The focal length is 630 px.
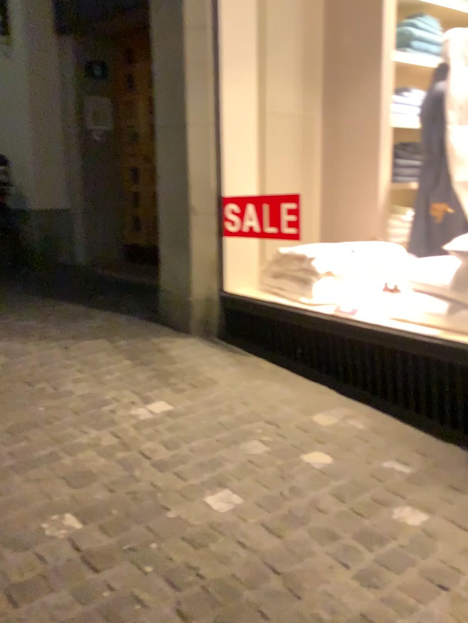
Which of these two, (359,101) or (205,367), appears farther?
(359,101)

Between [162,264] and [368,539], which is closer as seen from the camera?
[368,539]

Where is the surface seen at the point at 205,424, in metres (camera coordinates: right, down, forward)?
(-0.12, 0.49, 2.74)

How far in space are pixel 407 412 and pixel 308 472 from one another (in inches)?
29.7

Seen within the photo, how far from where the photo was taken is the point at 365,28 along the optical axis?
3981mm

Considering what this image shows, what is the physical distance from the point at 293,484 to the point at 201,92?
8.03 feet

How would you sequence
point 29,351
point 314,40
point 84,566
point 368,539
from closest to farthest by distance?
point 84,566 → point 368,539 → point 29,351 → point 314,40

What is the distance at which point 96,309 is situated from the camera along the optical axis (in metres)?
4.51

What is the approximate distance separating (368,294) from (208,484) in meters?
1.38

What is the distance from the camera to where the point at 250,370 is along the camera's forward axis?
337 centimetres

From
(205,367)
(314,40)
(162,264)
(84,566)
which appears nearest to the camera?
(84,566)

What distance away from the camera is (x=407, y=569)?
1.86 metres

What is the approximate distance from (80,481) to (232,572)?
71cm

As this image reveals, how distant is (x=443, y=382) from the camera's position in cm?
273

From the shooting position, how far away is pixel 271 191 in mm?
4182

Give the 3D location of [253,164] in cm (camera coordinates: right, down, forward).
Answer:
(12, -93, 399)

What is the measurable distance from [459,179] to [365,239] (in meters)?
0.95

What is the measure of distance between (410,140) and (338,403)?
263cm

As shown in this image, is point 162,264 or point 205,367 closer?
point 205,367

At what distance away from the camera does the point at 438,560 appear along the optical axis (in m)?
1.90

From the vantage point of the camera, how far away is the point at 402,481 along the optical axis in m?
2.33

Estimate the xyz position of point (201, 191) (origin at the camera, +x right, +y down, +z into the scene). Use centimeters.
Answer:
(-20, -74, 387)

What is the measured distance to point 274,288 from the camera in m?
3.52
